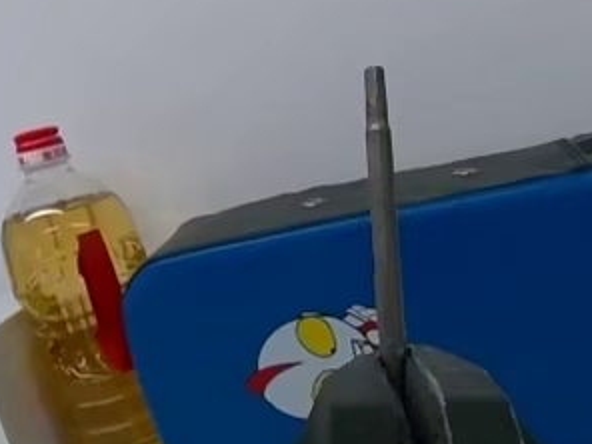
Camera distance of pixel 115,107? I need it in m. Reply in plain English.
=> From where the picture was taken, pixel 115,107 is about 0.598 m away.
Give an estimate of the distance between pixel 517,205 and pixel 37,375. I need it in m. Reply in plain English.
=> A string stretched from pixel 517,205 to pixel 37,375 would measure 0.363 m.
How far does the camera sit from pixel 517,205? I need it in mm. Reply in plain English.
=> The estimated depth of pixel 517,205 from the camera is 401 mm.
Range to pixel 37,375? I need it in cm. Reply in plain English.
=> The range from the camera to pixel 37,375 is 56.8 cm.
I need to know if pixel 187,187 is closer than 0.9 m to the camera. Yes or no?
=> yes
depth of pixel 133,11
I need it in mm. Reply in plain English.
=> The range from the camera to pixel 133,11 is 580 mm.
